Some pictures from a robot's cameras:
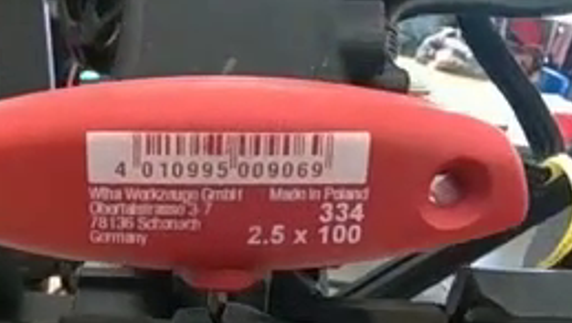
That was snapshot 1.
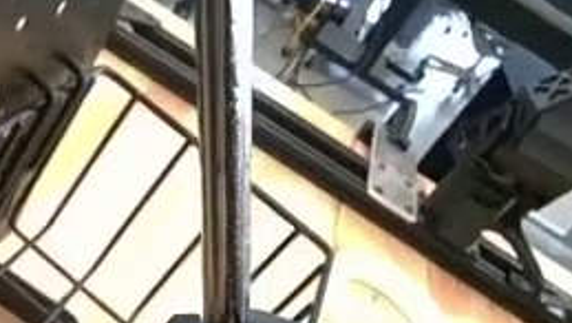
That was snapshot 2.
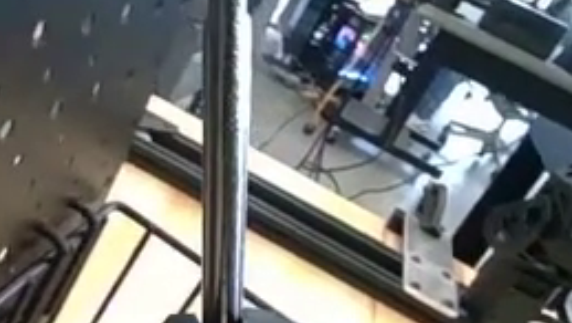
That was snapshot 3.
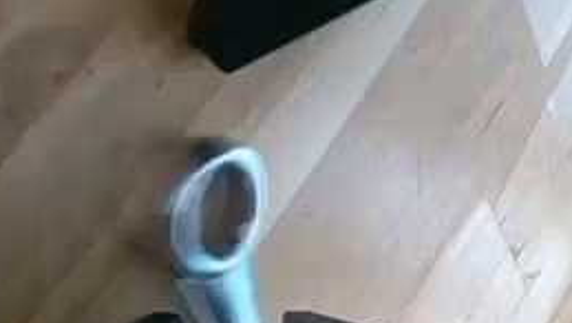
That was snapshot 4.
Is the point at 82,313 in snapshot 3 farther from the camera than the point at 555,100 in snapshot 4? yes
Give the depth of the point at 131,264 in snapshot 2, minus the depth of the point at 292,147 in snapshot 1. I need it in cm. 32.8 cm
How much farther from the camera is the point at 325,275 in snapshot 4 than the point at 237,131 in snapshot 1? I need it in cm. 4.7 cm
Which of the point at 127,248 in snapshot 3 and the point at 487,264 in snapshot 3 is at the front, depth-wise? the point at 127,248 in snapshot 3
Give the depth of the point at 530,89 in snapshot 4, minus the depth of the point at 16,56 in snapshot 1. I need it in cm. -19.8 cm
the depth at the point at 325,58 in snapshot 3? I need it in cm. ~377.4 cm
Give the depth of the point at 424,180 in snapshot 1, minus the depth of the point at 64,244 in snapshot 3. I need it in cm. -14.5 cm
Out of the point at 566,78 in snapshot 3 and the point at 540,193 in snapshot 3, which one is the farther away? the point at 566,78 in snapshot 3
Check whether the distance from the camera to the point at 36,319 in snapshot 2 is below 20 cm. no
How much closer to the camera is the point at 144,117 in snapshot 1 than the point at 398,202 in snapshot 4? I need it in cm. 6.3 cm
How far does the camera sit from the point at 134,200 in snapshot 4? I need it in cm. ~9.7 cm
